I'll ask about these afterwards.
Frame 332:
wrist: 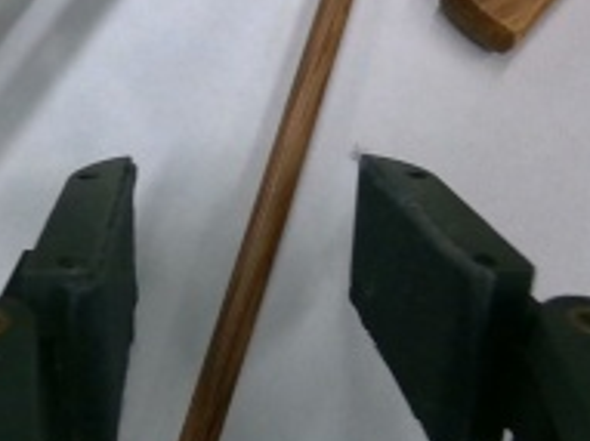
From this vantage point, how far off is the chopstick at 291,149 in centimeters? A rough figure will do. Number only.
12
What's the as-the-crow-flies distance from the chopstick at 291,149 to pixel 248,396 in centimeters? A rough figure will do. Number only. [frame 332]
4
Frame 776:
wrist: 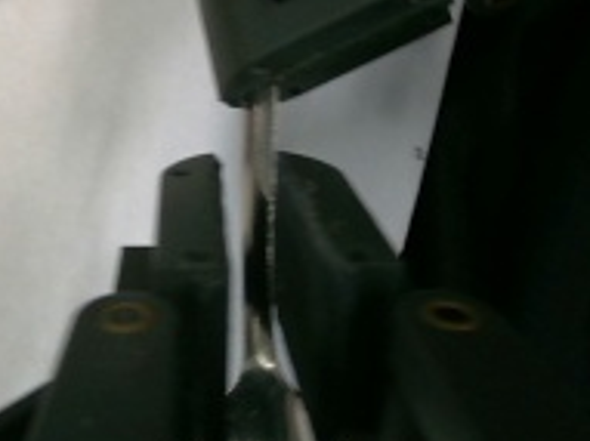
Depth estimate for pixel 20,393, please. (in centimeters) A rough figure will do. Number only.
15
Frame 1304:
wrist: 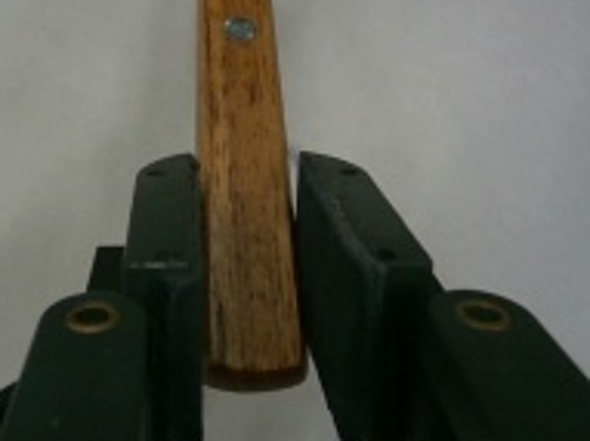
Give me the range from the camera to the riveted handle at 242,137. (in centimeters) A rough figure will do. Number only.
9
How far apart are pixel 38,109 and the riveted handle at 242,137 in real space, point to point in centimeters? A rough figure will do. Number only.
7
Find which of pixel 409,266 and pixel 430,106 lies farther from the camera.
pixel 430,106
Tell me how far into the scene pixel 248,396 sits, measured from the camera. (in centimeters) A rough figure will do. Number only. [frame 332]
12
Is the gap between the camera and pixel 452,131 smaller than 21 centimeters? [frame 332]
yes
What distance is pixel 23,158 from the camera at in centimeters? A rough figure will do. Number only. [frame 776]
15
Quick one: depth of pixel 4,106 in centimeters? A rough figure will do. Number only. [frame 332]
11
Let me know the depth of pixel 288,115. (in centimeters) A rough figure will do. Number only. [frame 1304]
15
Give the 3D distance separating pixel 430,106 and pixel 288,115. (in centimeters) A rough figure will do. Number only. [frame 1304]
3
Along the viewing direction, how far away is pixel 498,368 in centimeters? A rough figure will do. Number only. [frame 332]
8
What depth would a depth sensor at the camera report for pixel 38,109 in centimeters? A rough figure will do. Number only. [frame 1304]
14
